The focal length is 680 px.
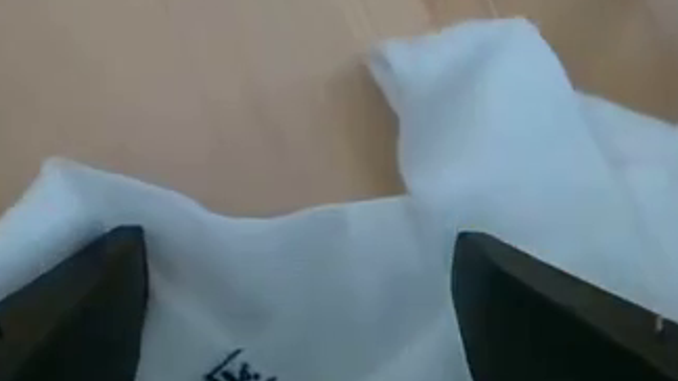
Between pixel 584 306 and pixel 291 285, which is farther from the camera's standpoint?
pixel 291 285

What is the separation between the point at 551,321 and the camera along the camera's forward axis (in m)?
0.084

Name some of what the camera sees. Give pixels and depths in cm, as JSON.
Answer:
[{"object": "white sock", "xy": [555, 191], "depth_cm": 12.6}]

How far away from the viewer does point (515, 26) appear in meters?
0.128

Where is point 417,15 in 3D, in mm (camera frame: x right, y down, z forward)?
(15, -34, 132)

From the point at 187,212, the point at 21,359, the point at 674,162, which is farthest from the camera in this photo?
the point at 674,162

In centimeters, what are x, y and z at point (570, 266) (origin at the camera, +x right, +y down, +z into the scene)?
(3.9, 1.3, 12.5)

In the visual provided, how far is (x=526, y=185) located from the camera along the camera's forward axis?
0.124 m

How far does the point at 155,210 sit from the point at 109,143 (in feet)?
0.053

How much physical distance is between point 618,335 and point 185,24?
0.082 meters

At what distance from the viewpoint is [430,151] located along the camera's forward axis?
0.122 meters

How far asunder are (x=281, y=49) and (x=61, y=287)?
2.46 inches

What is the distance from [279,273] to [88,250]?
0.031 m

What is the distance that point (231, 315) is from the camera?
4.27 inches

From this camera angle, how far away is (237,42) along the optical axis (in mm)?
119

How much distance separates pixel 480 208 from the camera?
0.121 meters

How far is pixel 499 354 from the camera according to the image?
96 mm
